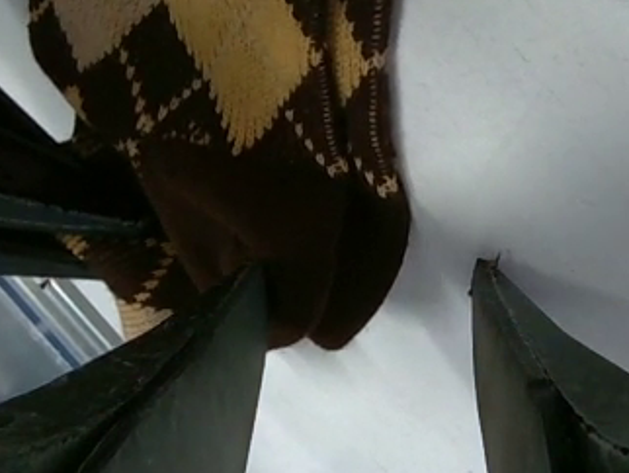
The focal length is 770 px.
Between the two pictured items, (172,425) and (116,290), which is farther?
(116,290)

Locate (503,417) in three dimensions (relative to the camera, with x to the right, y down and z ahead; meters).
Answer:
(0.026, 0.025, 0.106)

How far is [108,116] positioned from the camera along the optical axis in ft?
0.549

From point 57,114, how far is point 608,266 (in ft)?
0.587

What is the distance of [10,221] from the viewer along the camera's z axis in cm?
17.1

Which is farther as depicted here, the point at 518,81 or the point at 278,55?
the point at 278,55

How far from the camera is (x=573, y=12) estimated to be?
3.86 inches

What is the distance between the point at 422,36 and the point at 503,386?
55 mm

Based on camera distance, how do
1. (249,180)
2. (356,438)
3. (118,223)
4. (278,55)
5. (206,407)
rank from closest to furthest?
(206,407) < (278,55) < (249,180) < (118,223) < (356,438)

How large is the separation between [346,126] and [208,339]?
0.048 m

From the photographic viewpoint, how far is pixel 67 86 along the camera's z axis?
0.173 metres

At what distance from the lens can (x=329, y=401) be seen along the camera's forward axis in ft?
0.753

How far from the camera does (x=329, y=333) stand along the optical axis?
0.544 ft

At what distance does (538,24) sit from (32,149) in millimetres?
133

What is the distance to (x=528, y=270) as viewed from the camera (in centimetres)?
13.5

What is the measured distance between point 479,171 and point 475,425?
7.6cm

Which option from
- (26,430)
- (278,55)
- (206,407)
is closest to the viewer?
(26,430)

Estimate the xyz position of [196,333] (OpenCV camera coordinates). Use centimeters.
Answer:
(-1.6, 1.3, 11.0)

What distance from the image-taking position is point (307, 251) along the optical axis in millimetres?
150

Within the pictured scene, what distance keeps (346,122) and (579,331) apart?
0.056 meters

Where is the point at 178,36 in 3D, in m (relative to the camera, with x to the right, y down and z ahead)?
(-0.025, -0.038, 0.146)

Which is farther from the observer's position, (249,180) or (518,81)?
(249,180)

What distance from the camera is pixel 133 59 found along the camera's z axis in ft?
0.509
